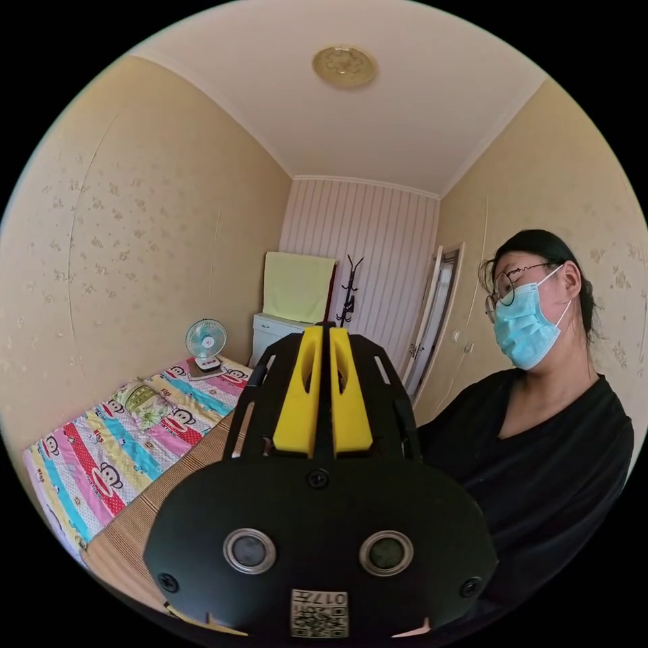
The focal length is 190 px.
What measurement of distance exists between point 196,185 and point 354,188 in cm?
253.1

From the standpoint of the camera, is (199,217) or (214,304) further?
(214,304)

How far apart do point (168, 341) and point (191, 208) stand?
136.7cm

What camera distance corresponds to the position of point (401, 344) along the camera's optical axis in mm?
3091

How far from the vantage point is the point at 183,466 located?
29.98 inches

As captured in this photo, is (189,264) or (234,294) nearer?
(189,264)

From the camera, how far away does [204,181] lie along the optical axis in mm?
1371

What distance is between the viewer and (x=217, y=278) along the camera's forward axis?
2041 millimetres

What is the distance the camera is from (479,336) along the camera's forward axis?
1.23 metres

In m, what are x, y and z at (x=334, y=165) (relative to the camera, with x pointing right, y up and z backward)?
(0.116, 2.724, -2.418)

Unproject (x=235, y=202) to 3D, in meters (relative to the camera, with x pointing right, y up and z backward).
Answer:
(-1.166, 1.629, -1.913)

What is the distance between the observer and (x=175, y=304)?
1532mm

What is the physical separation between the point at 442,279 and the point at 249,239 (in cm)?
264.6

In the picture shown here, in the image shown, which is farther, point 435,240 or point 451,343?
point 435,240

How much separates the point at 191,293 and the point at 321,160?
278.1cm

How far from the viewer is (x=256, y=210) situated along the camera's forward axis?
2.36m

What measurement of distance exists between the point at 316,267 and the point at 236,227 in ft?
4.18

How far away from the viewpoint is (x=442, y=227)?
2.38 metres

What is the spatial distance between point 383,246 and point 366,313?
114.6 cm

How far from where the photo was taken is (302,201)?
2.99m

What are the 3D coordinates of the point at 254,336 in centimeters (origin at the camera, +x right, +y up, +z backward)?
(-118.8, -8.8, -298.5)
